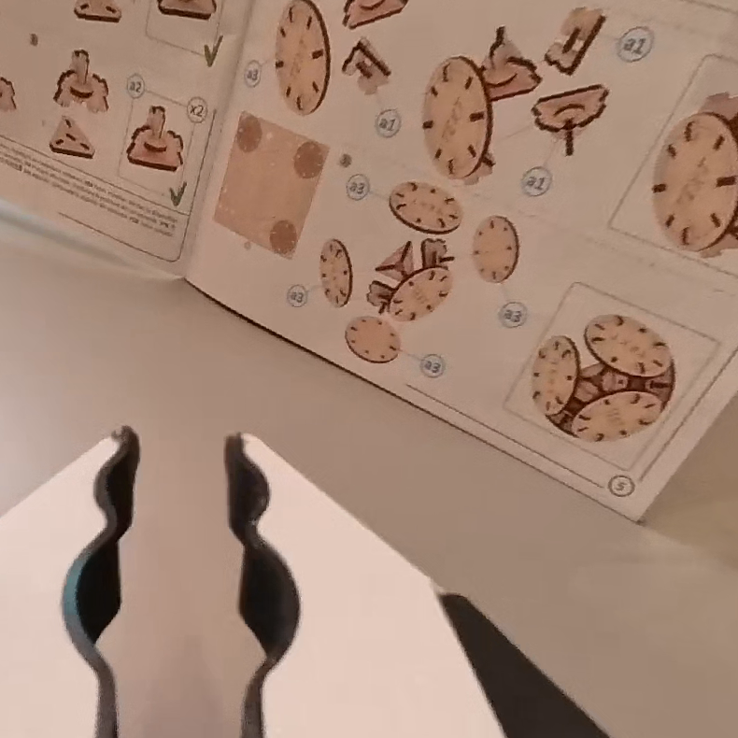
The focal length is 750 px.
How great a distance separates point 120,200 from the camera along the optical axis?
0.29 m

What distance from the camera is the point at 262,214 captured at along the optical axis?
0.904ft

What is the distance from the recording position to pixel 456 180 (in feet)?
0.82

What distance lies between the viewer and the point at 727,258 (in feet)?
0.75

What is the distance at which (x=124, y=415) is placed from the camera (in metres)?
0.24

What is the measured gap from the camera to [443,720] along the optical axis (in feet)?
0.25
